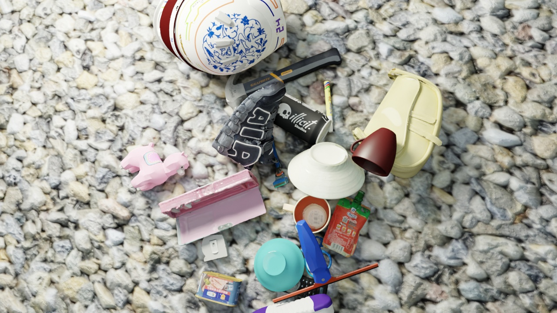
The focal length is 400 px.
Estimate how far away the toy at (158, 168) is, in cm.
101.4
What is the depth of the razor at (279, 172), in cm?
99.4
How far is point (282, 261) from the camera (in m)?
0.892
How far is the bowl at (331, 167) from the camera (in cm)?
90.3
